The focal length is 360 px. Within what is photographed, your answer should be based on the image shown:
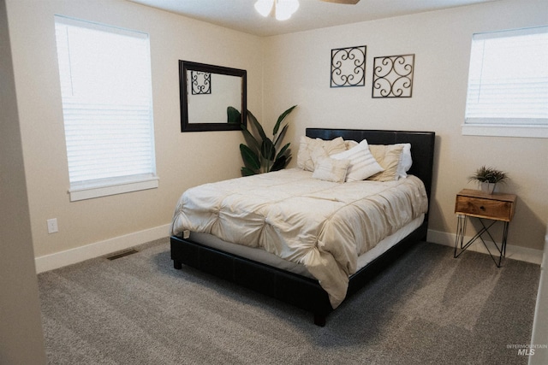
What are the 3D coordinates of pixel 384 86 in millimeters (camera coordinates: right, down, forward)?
(1247, -1086, 4098)

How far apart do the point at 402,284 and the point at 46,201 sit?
3.09 metres

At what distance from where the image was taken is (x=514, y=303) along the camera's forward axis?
2.64m

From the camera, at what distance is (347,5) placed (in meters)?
3.54

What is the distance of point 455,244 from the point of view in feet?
12.6

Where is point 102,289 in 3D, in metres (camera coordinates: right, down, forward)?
(-1.34, 0.84, 2.83)

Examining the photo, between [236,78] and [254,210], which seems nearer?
[254,210]

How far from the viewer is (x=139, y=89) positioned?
375cm

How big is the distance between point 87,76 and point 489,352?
3.76m

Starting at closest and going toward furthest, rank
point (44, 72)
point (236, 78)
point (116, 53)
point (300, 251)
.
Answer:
1. point (300, 251)
2. point (44, 72)
3. point (116, 53)
4. point (236, 78)

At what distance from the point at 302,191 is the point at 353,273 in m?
0.89

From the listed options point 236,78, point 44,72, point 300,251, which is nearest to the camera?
point 300,251

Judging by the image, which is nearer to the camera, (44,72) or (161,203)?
(44,72)

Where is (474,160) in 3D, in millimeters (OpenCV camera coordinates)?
(2019, -224, 3637)

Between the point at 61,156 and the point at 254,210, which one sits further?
the point at 61,156

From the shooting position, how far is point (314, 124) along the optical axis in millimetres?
4715

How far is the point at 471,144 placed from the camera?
3637mm

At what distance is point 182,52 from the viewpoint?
4.06 metres

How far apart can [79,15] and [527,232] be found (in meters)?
4.56

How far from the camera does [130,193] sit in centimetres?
376

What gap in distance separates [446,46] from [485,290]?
2375mm

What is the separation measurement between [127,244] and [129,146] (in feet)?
3.33

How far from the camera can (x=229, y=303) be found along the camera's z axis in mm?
2617
